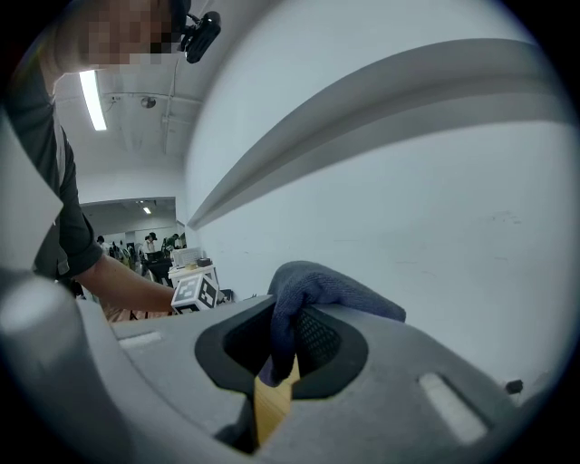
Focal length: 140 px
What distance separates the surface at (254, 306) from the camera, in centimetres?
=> 8 cm
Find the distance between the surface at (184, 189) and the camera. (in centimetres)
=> 234 cm
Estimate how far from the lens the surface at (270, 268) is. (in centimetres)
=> 79 cm
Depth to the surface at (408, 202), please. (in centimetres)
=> 31 cm
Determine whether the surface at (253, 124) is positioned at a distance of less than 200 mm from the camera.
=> no
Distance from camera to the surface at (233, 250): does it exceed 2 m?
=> no
